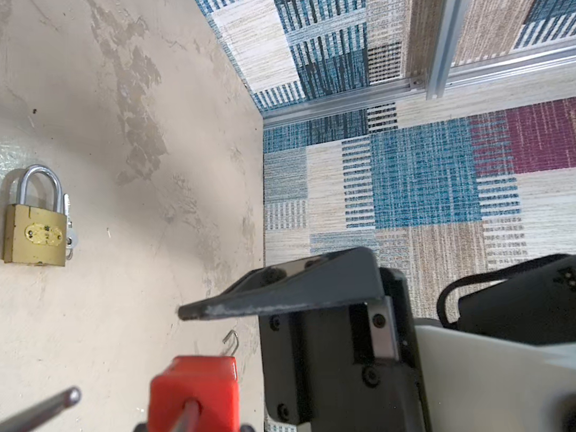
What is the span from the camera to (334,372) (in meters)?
0.168

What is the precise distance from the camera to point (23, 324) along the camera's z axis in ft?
0.721

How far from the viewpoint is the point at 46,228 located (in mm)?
231

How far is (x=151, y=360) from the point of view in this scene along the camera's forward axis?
0.374 metres

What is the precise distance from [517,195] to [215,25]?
661 mm

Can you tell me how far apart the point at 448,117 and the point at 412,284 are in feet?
1.151

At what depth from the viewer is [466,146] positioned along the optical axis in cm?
88.1

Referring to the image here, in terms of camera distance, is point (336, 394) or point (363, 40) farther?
point (363, 40)

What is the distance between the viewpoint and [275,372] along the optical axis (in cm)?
17.9

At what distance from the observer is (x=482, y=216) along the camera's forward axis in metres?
0.840

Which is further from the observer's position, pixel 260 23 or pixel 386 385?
pixel 260 23

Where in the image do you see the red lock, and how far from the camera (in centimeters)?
(193, 430), 7.4 centimeters

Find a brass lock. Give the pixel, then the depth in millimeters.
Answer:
(34,233), 221 millimeters

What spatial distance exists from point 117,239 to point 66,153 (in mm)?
94

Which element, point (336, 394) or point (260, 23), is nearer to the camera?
point (336, 394)

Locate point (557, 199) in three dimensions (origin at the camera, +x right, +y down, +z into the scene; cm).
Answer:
(47.7, -2.3, 81.8)

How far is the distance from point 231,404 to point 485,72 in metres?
0.952

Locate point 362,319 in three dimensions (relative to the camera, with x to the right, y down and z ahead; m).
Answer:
(0.030, 0.043, 0.171)

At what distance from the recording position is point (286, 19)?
27.92 inches
